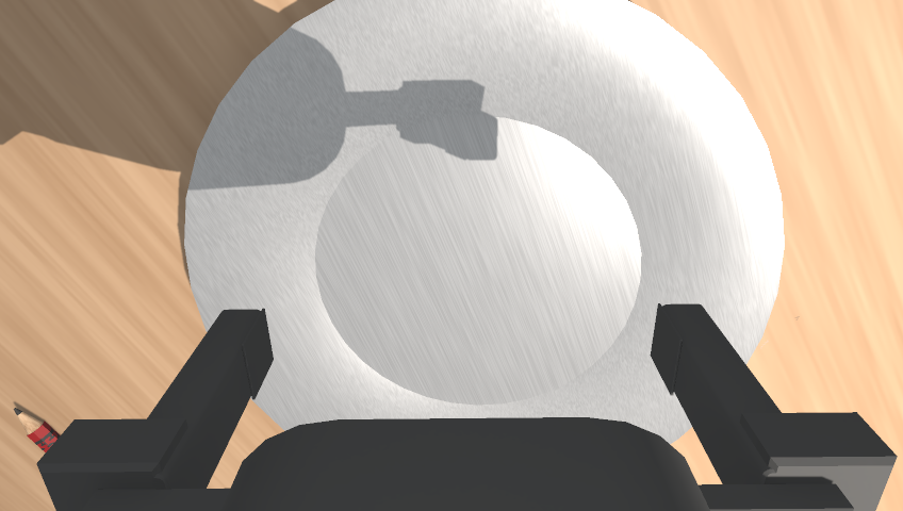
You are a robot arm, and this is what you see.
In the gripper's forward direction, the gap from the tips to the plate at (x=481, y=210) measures 11cm.
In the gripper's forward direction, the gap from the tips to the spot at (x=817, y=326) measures 11cm.
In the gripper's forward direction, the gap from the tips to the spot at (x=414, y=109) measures 11cm.
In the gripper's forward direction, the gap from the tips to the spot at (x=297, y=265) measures 12cm.
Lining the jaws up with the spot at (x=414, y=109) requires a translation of 2cm left and 3cm up.
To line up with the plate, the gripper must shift right.
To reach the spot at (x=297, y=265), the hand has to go left.
